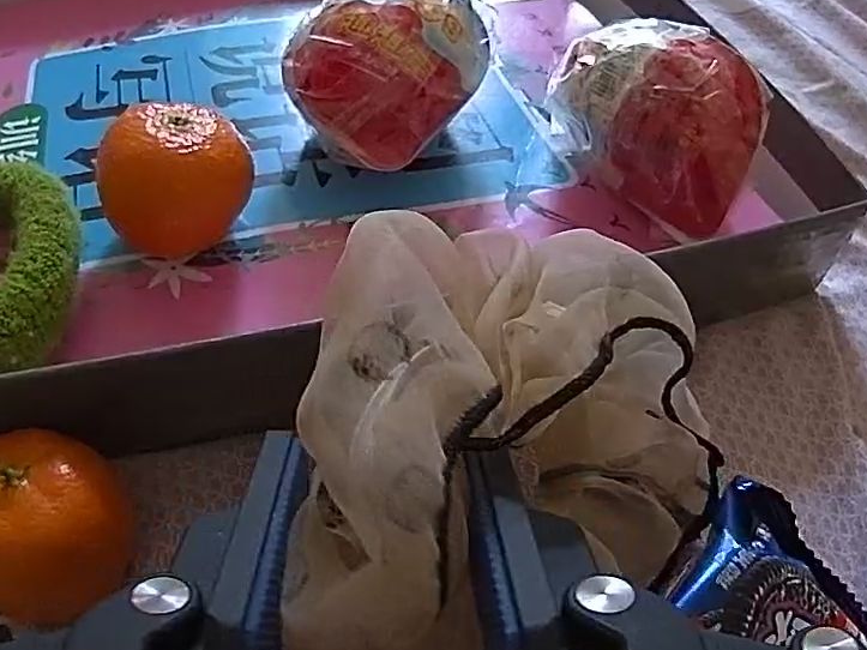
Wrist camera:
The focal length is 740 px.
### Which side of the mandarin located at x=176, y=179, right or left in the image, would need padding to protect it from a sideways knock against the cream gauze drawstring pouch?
Right.

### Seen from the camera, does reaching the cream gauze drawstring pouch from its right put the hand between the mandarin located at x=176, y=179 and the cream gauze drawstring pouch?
No.

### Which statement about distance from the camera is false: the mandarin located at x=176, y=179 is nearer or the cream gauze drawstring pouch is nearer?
The mandarin is nearer.

